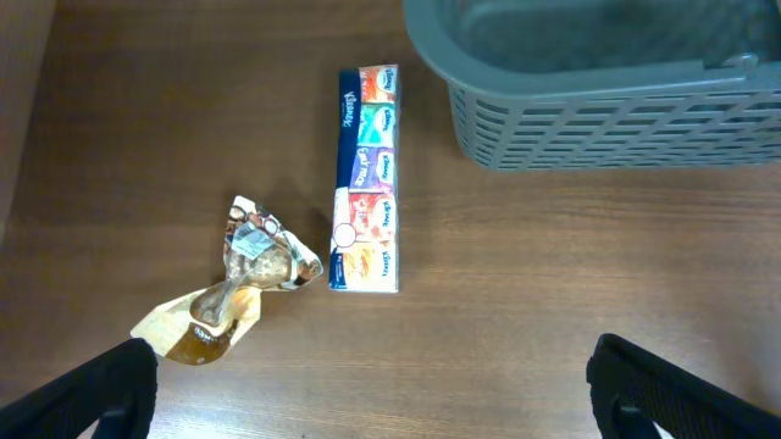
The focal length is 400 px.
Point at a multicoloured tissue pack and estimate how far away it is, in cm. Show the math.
Position in the image: (364, 238)
Endpoints: (363, 290), (370, 67)
Apparent size = √((370 - 363)² + (290 - 67)²) = 223 px
Physical size ≈ 26.3 cm
Distance = focal length × physical size / apparent size = 400 × 26.3 / 223 = 47.2 cm
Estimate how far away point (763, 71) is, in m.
0.219
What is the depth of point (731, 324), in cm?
42.6
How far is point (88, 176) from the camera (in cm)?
56.9
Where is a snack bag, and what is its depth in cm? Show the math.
Position in the image: (197, 324)
Endpoints: (179, 361), (284, 228)
Apparent size = √((284 - 179)² + (361 - 228)²) = 169 px
Physical size ≈ 18.4 cm
Distance = focal length × physical size / apparent size = 400 × 18.4 / 169 = 43.6 cm
